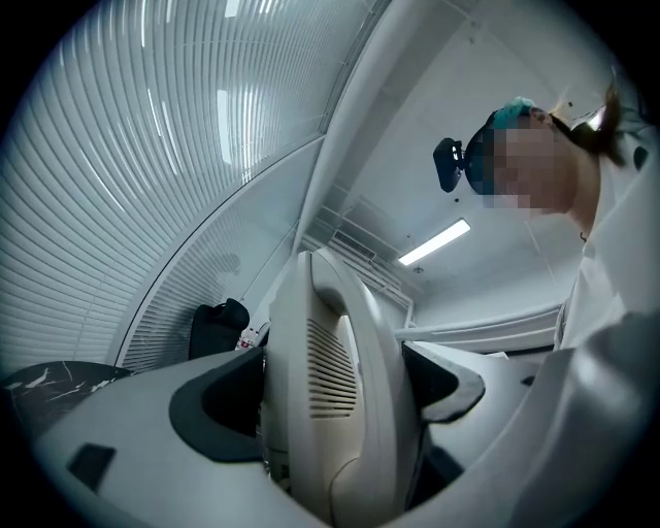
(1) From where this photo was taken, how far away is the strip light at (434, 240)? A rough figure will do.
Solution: 1.78 m
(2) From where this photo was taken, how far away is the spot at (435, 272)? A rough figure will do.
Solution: 2.80 m
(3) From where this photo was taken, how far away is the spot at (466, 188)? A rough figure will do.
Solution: 1.52 m
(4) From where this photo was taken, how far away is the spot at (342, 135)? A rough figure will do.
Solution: 1.29 m
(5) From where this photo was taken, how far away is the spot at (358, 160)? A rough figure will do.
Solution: 1.97 m
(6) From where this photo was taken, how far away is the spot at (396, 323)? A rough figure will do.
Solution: 3.18 m
